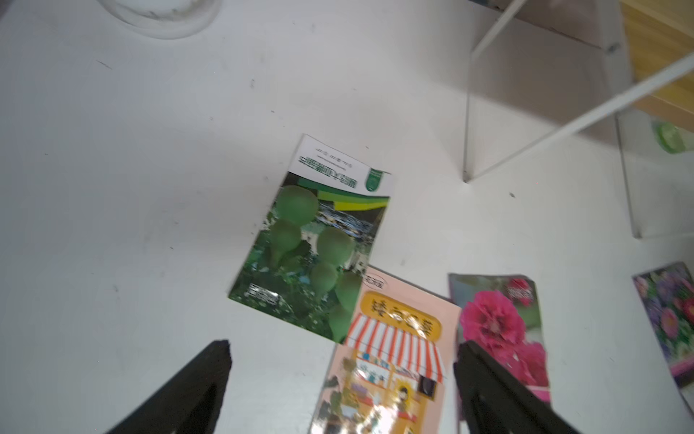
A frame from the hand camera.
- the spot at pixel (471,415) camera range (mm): 85
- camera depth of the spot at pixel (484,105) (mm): 352
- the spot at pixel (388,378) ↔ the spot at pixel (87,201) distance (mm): 316
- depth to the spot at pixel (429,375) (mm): 244
